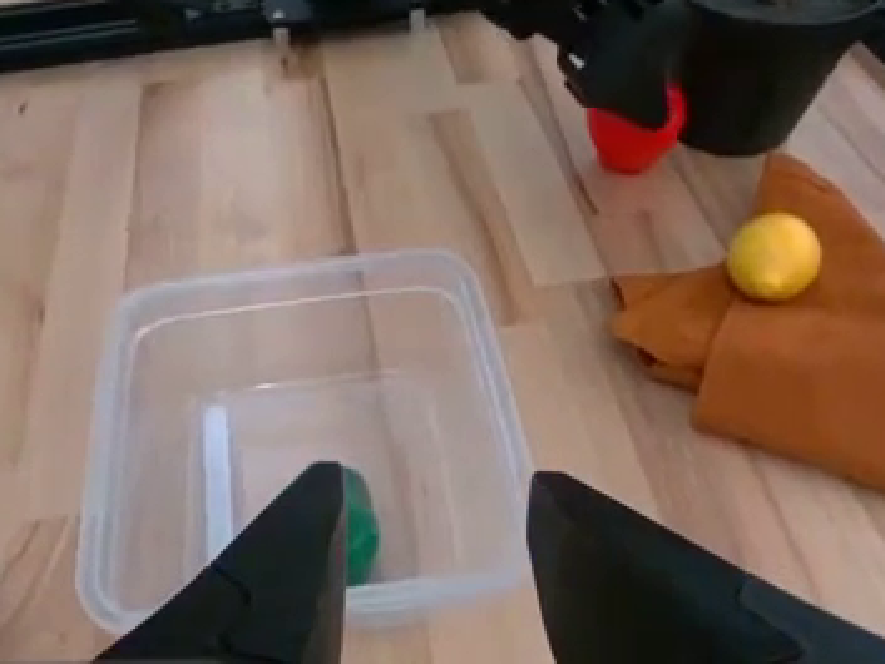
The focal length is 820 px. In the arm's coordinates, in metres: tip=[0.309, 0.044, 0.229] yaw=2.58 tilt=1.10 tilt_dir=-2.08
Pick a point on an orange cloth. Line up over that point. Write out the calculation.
Orange cloth: at (866, 379)
Going straight down, the gripper lands: below the image
Offset right in the image ≈ 0.197 m
Offset up in the image ≈ 0.177 m
Image right, in the arm's axes = (cos(yaw), sin(yaw)) = (cos(2.58), sin(2.58)) = (-0.846, 0.533)
Image up, in the arm's axes = (-sin(yaw), cos(yaw)) = (-0.533, -0.846)
Move = offset right × image right + offset up × image up = 0.197 × (-0.846, 0.533) + 0.177 × (-0.533, -0.846) = (-0.261, -0.045) m
Target = tip + move = (0.309, 0.044) + (-0.261, -0.045) = (0.048, -0.001) m
Distance to move = √((-0.261)² + (-0.045)²) = 0.265 m
Lined up already (within 0.02 m)? 0.265 ≥ 0.02, so no
